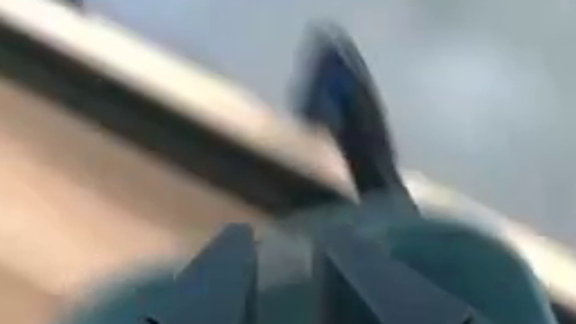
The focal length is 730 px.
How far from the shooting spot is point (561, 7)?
4.543 feet

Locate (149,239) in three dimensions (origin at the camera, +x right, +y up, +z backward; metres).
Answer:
(-0.055, -0.030, -0.287)

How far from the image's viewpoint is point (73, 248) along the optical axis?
283mm

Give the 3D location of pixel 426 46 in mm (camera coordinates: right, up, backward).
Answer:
(245, 210, -1331)

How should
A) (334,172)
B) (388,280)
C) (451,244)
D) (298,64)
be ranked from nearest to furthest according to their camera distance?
1. (388,280)
2. (451,244)
3. (334,172)
4. (298,64)

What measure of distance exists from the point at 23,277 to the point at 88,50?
0.10 meters

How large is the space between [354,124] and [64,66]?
4.92 inches

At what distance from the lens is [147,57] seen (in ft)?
1.00

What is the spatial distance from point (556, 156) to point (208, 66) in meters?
0.62

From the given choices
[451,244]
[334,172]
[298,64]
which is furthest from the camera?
[298,64]

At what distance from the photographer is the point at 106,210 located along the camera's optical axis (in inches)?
11.39

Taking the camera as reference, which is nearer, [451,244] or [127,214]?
[451,244]

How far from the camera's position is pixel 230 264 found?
88 mm

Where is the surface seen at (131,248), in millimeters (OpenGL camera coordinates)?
(-62, -34, -285)

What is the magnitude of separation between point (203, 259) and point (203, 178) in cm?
20.8

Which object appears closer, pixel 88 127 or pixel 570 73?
pixel 88 127

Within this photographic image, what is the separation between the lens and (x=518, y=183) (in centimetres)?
125.5

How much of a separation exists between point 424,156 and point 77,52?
100.9 centimetres

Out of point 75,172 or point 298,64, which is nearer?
point 75,172

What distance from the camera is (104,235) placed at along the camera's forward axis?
0.29 m

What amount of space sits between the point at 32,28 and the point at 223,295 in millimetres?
255

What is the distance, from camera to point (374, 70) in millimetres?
1306

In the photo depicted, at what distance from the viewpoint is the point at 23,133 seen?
11.72 inches
